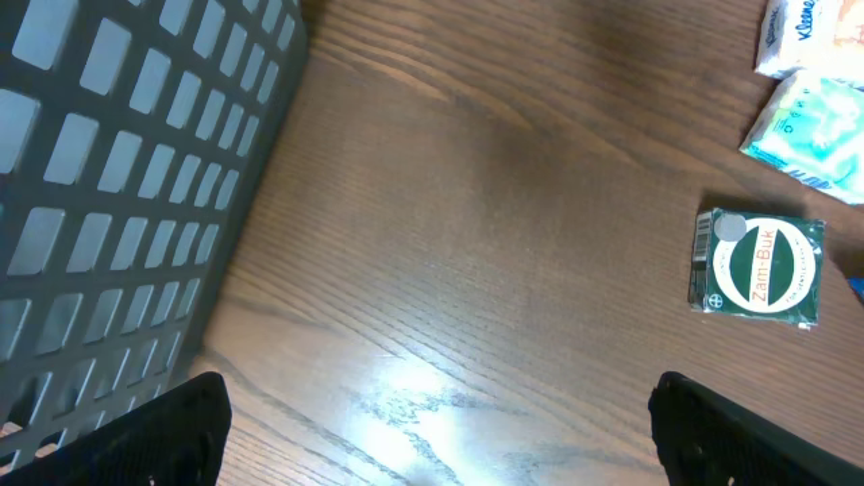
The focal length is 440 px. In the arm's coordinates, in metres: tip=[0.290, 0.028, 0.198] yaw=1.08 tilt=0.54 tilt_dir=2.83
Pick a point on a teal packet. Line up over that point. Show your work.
Teal packet: pixel (805, 137)
Going straight down, the gripper lands at: (465, 317)
Gap right in the image ≈ 0.199 m
Gap up in the image ≈ 0.110 m
Image right, in the arm's axes = (cos(yaw), sin(yaw)) = (cos(1.08), sin(1.08)) = (0.471, 0.882)
Image up, in the arm's axes = (-sin(yaw), cos(yaw)) = (-0.882, 0.471)
Move = gap right × image right + gap up × image up = 0.199 × (0.471, 0.882) + 0.110 × (-0.882, 0.471) = (-0.003, 0.227) m
Target = tip + move = (0.290, 0.028) + (-0.003, 0.227) = (0.287, 0.255) m
Length of the move = √((-0.003)² + 0.227²) = 0.227 m
Lined up before moving (within 0.02 m)? 0.227 ≥ 0.02, so no
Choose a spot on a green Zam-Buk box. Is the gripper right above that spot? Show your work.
Green Zam-Buk box: pixel (758, 250)
Going straight down, the gripper lands at: (465, 317)
Gap right in the image ≈ 0.174 m
Gap up in the image ≈ 0.044 m
Image right, in the arm's axes = (cos(yaw), sin(yaw)) = (cos(1.08), sin(1.08)) = (0.471, 0.882)
Image up, in the arm's axes = (-sin(yaw), cos(yaw)) = (-0.882, 0.471)
Move = gap right × image right + gap up × image up = 0.174 × (0.471, 0.882) + 0.044 × (-0.882, 0.471) = (0.043, 0.174) m
Target = tip + move = (0.290, 0.028) + (0.043, 0.174) = (0.333, 0.202) m
Length of the move = √(0.043² + 0.174²) = 0.179 m
Lined up (within 0.02 m)? 0.179 ≥ 0.02, so no
